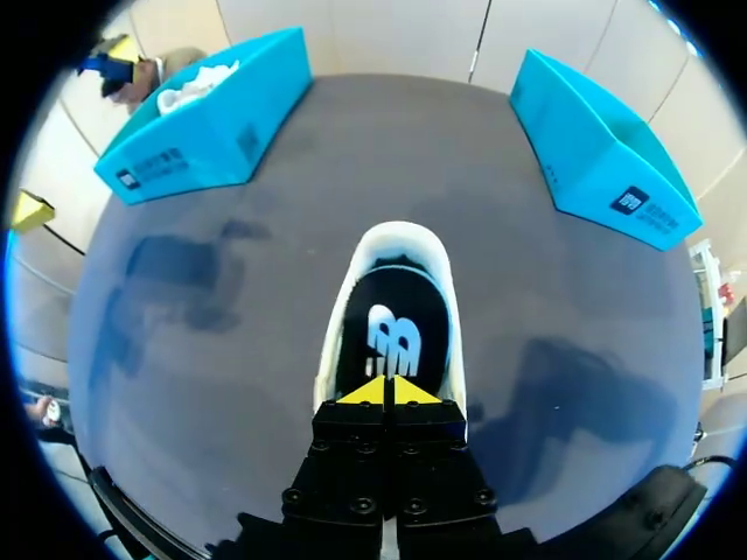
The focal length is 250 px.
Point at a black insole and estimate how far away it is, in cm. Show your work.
Position in the image: (411, 335)
Opposite edges: (342, 333), (448, 333)
Size in pixels = 448 - 342 = 106 px
True size: about 5.4 cm
Distance from the camera = focal length * true size / size in pixels = 250 * 5.4 / 106 = 12.7 cm
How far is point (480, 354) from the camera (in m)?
0.207
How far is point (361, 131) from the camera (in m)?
0.292
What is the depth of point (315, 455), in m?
0.061
